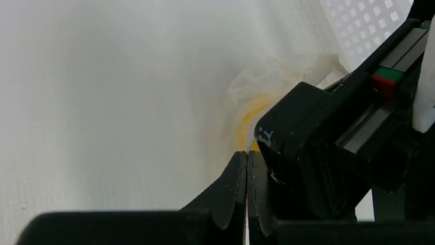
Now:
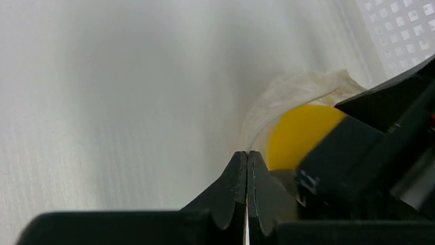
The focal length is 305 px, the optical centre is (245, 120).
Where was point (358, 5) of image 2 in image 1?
[321, 4]
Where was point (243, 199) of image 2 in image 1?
on the gripper
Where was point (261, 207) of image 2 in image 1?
on the gripper
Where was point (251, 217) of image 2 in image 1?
on the gripper
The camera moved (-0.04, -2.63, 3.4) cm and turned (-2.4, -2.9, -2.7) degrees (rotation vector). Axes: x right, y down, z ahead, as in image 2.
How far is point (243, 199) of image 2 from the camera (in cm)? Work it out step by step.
Same point in image 1: it moves with the camera, so can't triangulate
Depth ≈ 8.9 cm
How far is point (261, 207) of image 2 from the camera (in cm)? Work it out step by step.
Same point in image 1: it moves with the camera, so can't triangulate
Depth ≈ 8.1 cm
